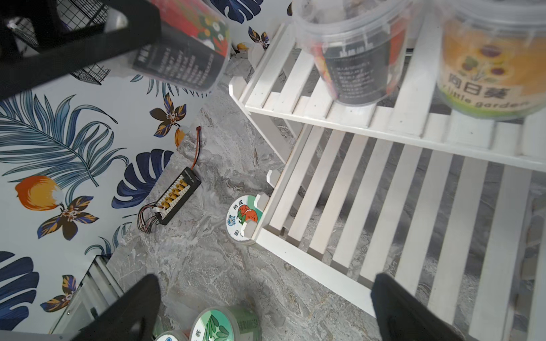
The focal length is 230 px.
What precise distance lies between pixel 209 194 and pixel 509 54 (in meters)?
0.543

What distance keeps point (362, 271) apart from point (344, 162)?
126 millimetres

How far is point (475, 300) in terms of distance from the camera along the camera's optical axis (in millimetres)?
224

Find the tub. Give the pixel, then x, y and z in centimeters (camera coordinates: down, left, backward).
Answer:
(183,42), at (-7.3, 5.5, -13.2)

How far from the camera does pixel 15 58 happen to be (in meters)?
0.090

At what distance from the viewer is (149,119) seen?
65.6cm

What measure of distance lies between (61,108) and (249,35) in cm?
52.2

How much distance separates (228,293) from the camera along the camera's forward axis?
443mm

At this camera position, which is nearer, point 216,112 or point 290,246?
point 290,246

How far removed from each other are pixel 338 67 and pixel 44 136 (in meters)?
0.652

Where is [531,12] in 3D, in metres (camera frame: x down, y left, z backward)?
(-0.051, -0.090, -0.078)

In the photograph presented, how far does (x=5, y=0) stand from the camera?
3.98 inches

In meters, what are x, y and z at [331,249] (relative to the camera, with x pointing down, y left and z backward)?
(0.092, -0.073, -0.292)

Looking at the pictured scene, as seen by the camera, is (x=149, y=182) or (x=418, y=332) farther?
(x=149, y=182)

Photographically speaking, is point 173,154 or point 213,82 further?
point 173,154

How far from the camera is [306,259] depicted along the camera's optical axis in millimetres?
272

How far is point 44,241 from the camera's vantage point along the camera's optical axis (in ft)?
1.745

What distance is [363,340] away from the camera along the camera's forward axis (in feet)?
1.109
